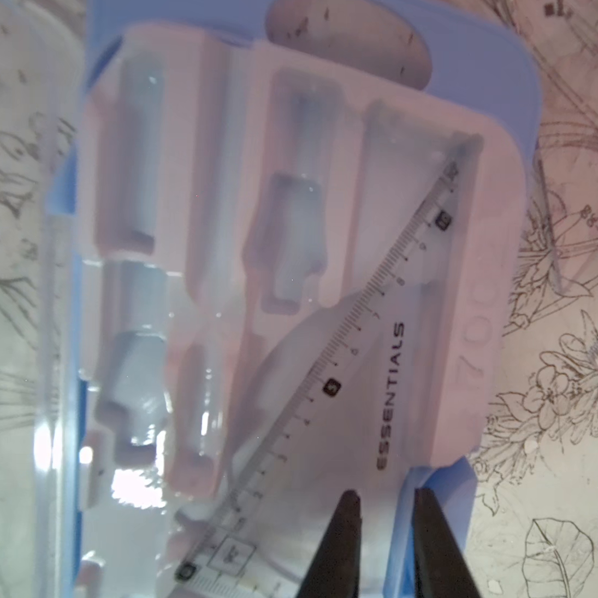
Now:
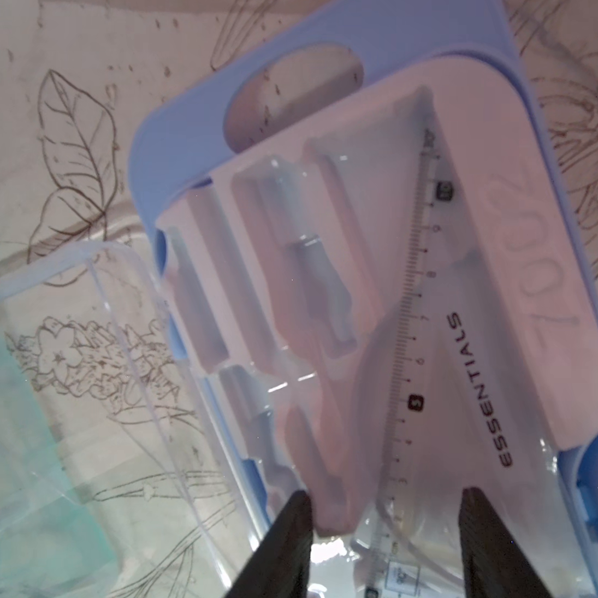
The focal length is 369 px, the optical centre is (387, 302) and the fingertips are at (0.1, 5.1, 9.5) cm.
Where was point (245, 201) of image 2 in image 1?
[275, 102]
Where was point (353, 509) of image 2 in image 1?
[218, 475]
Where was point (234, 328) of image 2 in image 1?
[181, 225]
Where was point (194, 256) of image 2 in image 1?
[167, 110]
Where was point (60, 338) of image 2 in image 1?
out of view
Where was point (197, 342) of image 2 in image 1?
[101, 209]
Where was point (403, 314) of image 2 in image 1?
[360, 302]
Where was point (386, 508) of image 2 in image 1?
[249, 480]
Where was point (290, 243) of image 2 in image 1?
[283, 173]
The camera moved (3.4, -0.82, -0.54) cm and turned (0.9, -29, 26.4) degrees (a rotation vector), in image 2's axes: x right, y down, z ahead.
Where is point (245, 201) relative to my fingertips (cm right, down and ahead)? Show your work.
Same point in image 1: (275, 102)
Lens distortion: small
With the camera's turn undone = (275, 102) rotated by (-0.9, 29, -26.4) degrees = (389, 148)
Disparity in x = 389 - 245 = 144 px
Pixels from centre = 389 - 387 = 2 px
Depth = (focal length * move right - pixels from centre * move ahead) / disparity = (369 * 3.4 - 2 * (-0.54)) / 144 = (1254.6 - (-1.08)) / 144 = 1255.68 / 144 = 8.7 cm
Right of the camera ≈ -3.3 cm
Down from the camera ≈ -2.2 cm
Offset = (right, down, depth) - fingertips = (-3.3, -2.2, 8.7) - (0.1, 5.1, 9.5) = (-3.4, -7.3, -0.8) cm
Would the fingertips close on that exact spot? no
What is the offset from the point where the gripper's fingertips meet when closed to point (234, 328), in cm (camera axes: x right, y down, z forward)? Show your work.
Same point in image 1: (181, 225)
Lens distortion: small
With the camera's turn undone = (181, 225) rotated by (-0.9, 29, -26.4) degrees = (371, 288)
Disparity in x = 371 - 234 = 137 px
Pixels from centre = 371 - 387 = -16 px
Depth = (focal length * move right - pixels from centre * move ahead) / disparity = (369 * 3.4 - (-16) * (-0.54)) / 137 = (1254.6 - 8.64) / 137 = 1245.96 / 137 = 9.1 cm
Right of the camera = (x - centre x) * depth / focal length = (234 - 387) * 9.1 / 369 = -3.8 cm
Down from the camera = (y - centre y) * depth / focal length = (328 - 302) * 9.1 / 369 = 0.6 cm
Offset = (right, down, depth) - fingertips = (-3.8, 0.6, 9.1) - (0.1, 5.1, 9.5) = (-3.9, -4.5, -0.4) cm
Would the fingertips close on that exact spot? no
